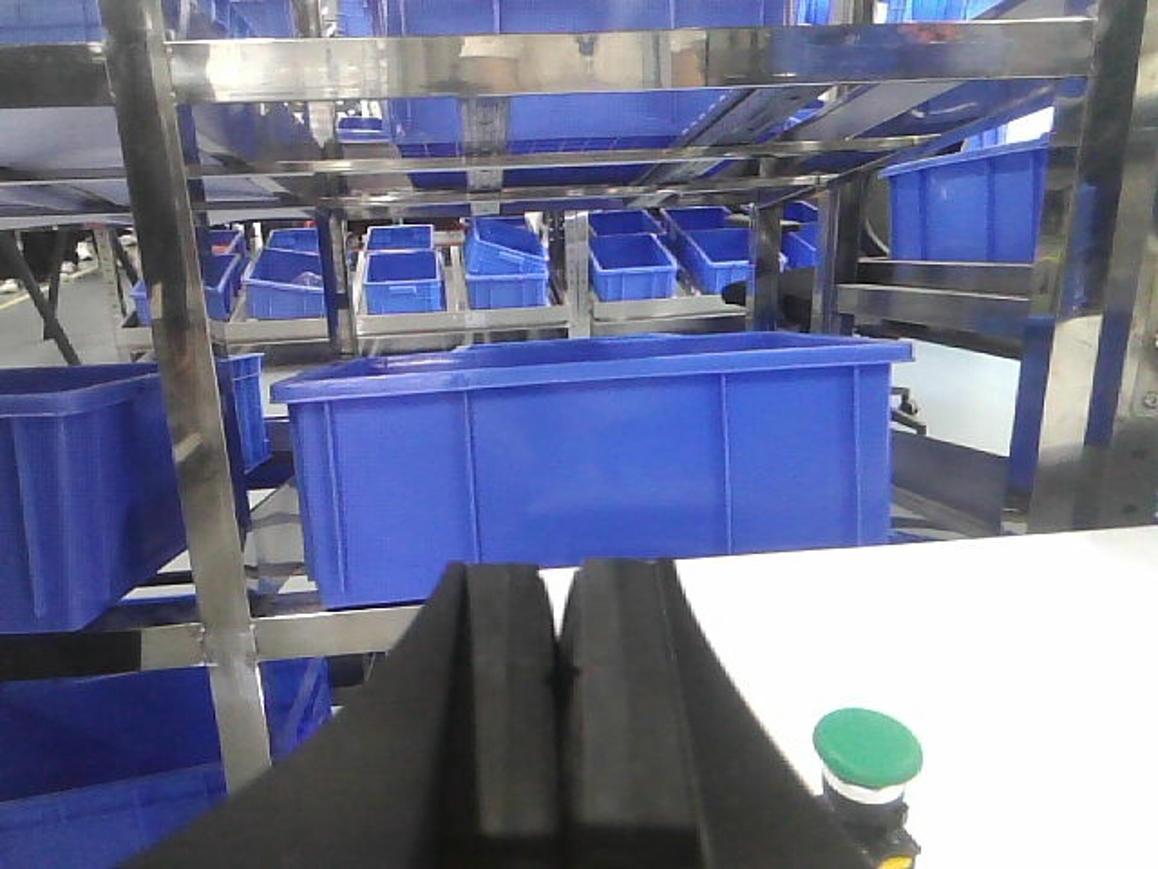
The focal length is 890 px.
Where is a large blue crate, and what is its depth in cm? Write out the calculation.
Position in the image: (588, 455)
Opposite edges: (299, 491), (888, 418)
Apparent size = √((888 − 299)² + (491 − 418)²) = 594 px
Physical size ≈ 43.8 cm
Distance from the camera = focal length × physical size ÷ apparent size = 890 × 43.8 ÷ 594 = 65.6 cm
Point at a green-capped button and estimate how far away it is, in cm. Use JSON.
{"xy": [867, 763], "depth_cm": 30.5}
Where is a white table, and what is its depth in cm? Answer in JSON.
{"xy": [977, 654], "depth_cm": 48.7}
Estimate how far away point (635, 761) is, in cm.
7.6
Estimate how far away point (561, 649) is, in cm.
9.6
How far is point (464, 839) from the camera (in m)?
0.075
